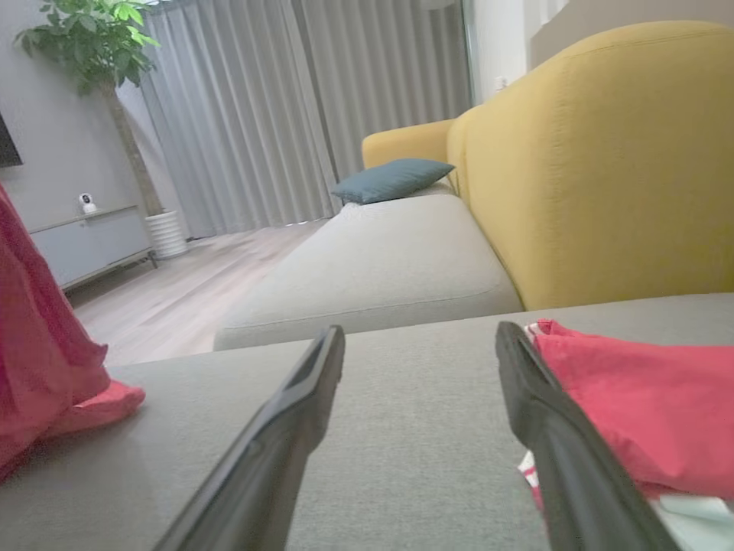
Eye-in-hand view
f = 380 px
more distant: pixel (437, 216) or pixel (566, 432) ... pixel (437, 216)
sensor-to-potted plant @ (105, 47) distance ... 2953 millimeters
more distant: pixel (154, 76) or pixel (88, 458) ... pixel (154, 76)
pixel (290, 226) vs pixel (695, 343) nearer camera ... pixel (695, 343)
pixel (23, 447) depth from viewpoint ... 325 millimeters
